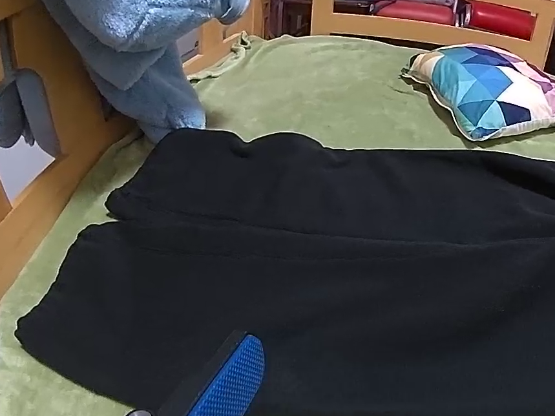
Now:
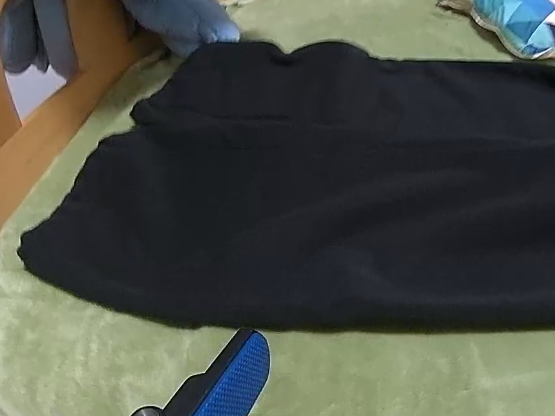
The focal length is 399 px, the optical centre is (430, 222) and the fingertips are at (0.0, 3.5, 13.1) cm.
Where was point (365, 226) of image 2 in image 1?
[292, 334]
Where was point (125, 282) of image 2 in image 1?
[103, 368]
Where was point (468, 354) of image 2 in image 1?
out of view
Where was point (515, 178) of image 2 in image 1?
[429, 288]
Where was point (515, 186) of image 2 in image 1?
[427, 296]
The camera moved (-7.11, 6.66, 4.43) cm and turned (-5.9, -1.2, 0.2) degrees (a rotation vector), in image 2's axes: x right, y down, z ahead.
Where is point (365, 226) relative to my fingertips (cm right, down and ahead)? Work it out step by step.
Match in image 1: (292, 334)
Lens distortion: too large to triangulate
Estimated depth ~ 31.5 cm
Right of the camera = (x - centre x) * depth / focal length = (365 - 430) * 31.5 / 399 = -5.1 cm
Down from the camera = (y - centre y) * depth / focal length = (226 - 222) * 31.5 / 399 = 0.3 cm
Offset = (right, down, depth) - fingertips = (-5.1, 0.3, 31.5) - (0.0, 3.5, 13.1) = (-5.1, -3.2, 18.4) cm
Between the fingers? no
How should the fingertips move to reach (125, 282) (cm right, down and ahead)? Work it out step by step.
Match in image 1: (103, 368)
Lens distortion: too large to triangulate
Estimated depth ~ 23.4 cm
Right of the camera ~ -23.2 cm
Down from the camera ~ 4.6 cm
Offset = (right, down, depth) - fingertips = (-23.2, 4.6, 23.4) - (0.0, 3.5, 13.1) = (-23.2, 1.1, 10.3) cm
Between the fingers? no
